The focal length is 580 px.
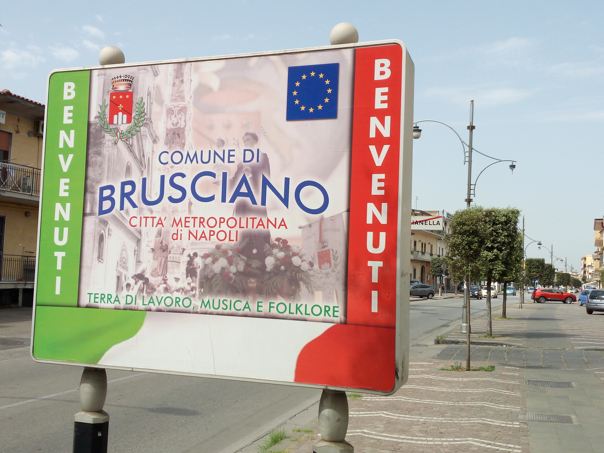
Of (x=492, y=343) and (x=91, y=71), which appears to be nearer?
(x=91, y=71)

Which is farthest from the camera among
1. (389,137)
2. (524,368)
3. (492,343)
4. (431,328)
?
(431,328)

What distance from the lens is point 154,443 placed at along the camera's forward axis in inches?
241

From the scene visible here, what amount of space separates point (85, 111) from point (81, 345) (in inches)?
42.2

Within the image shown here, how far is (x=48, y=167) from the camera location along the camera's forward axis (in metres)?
2.70

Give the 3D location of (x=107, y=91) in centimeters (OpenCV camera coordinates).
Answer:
(-89, -62, 263)

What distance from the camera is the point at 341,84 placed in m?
2.27

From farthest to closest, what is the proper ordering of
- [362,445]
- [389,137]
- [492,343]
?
[492,343], [362,445], [389,137]

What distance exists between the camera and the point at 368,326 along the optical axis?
7.12 feet

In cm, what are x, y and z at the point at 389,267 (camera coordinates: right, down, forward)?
(32, 15, 214)

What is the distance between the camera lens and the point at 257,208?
92.4 inches

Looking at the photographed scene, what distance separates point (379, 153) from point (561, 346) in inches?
656

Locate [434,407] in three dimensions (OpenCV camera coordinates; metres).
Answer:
(1.78, 2.43, 7.87)

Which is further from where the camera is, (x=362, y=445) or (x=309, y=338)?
(x=362, y=445)

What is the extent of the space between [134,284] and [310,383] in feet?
2.93

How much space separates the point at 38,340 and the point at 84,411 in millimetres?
408

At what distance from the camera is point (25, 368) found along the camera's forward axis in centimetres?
1060

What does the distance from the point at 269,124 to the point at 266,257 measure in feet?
1.75

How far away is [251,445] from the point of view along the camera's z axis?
611 cm

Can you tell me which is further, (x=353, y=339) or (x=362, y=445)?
(x=362, y=445)

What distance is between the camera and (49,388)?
875cm

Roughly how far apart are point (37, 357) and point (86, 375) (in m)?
0.24

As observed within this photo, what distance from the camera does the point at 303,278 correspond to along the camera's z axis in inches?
89.0
